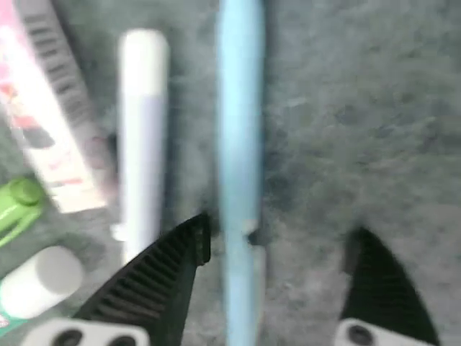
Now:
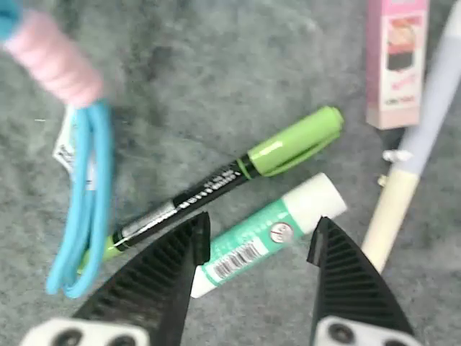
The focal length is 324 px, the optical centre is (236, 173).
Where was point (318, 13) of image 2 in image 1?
out of view
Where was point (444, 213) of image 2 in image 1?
[211, 283]
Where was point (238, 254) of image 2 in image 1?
out of view
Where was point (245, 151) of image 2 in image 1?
out of view
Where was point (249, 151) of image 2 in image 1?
out of view
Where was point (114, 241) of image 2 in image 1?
out of view
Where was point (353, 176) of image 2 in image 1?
[88, 249]
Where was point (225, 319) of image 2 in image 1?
out of view
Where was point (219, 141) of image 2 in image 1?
out of view
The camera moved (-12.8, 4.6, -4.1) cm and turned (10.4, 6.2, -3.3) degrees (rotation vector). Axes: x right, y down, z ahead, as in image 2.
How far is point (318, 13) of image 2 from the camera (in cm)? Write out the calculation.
Same point in image 1: out of view, so can't triangulate
Depth ~ 13.3 cm
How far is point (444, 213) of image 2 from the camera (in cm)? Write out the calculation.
Same point in image 1: (211, 283)
Lens distortion: small
Corrected for the turn = (211, 283) rotated by (-10.4, -6.2, 3.3) degrees = (163, 353)
Disparity in x = 163 - 444 = -281 px
Pixels from centre = 163 - 236 = -73 px
Depth = (focal length * move right - pixels from centre * move ahead) / disparity = (324 * (-12.8) - (-73) * (-4.1)) / (-281) = (-4147.2 - 299.3) / (-281) = -4446.5 / (-281) = 15.8 cm
